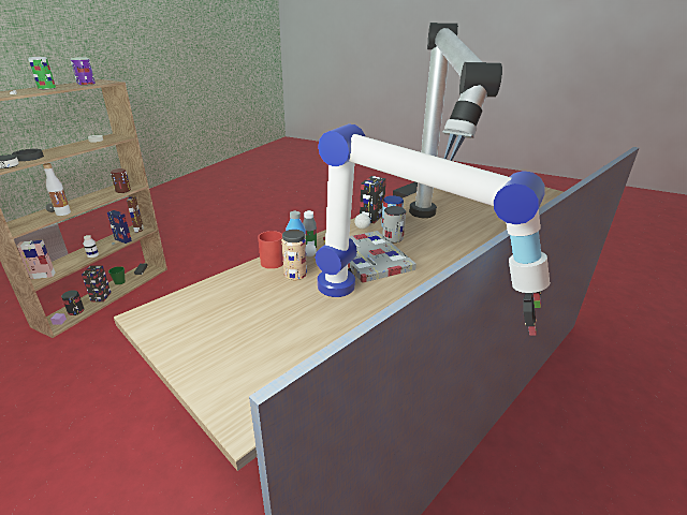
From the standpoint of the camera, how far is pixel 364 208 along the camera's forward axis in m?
1.57

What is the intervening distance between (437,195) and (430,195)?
0.801ft

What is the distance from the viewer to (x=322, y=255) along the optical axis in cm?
111.7

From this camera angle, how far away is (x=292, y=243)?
1.17 metres

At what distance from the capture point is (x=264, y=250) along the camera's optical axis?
1.26 metres

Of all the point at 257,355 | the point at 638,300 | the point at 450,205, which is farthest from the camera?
the point at 638,300

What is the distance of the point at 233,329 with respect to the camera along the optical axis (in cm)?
103.3

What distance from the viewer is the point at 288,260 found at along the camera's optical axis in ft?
3.92

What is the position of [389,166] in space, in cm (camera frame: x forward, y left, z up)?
(91.9, -10.0, 19.9)

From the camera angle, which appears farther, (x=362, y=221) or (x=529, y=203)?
(x=362, y=221)

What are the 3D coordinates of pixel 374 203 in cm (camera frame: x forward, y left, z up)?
(154.3, -11.3, 19.9)

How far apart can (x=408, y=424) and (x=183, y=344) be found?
55.0 centimetres

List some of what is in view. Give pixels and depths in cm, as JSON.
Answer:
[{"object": "bottle", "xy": [310, 227], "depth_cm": 133.7}, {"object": "box", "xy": [378, 258], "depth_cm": 130.6}, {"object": "can", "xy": [394, 223], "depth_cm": 140.7}, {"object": "mug", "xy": [271, 249], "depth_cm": 125.3}]

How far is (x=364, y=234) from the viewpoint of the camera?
144.7 centimetres

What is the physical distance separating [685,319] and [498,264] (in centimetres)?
188.5

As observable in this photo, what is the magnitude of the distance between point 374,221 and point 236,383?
2.859 feet

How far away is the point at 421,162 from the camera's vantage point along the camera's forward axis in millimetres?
883

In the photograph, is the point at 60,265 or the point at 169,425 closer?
the point at 169,425
